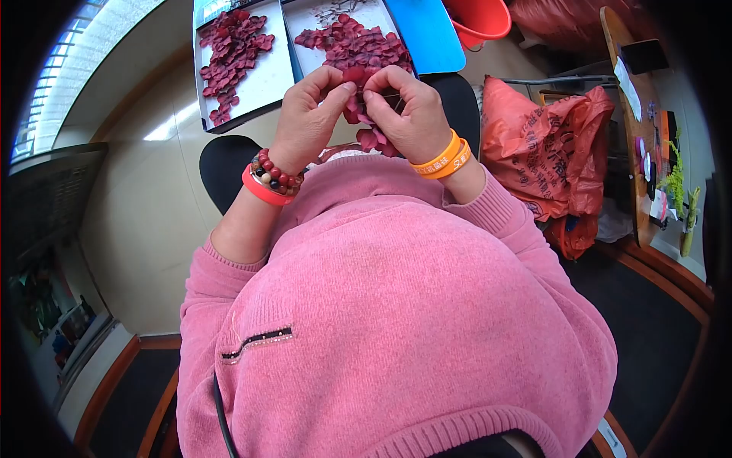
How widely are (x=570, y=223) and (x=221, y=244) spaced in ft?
3.638

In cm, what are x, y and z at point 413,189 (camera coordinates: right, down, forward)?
(6.0, -5.2, 27.6)

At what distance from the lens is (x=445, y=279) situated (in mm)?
142

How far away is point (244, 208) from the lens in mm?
222

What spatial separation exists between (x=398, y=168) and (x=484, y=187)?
0.386 feet

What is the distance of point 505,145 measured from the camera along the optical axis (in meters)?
0.546

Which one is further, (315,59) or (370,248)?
(315,59)

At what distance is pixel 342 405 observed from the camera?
0.359 ft

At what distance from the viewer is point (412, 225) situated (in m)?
0.174

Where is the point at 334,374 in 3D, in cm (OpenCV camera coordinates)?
(-1.8, 8.4, 11.9)

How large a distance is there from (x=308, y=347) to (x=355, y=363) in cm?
3.0

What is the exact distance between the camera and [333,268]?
150mm

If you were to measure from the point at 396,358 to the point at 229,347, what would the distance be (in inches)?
4.64

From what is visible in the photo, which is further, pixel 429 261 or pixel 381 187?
pixel 381 187

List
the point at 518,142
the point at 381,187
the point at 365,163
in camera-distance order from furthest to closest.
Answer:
the point at 518,142 → the point at 365,163 → the point at 381,187

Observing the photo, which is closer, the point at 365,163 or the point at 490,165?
the point at 365,163

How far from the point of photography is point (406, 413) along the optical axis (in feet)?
0.341

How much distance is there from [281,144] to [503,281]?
22.0 centimetres

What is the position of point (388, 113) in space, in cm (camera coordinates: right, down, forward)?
(2.3, -10.9, 19.5)

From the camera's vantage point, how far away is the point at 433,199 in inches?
11.13

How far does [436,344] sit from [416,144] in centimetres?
16.5

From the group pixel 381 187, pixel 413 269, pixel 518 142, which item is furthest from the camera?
pixel 518 142

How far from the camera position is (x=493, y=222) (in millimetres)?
245
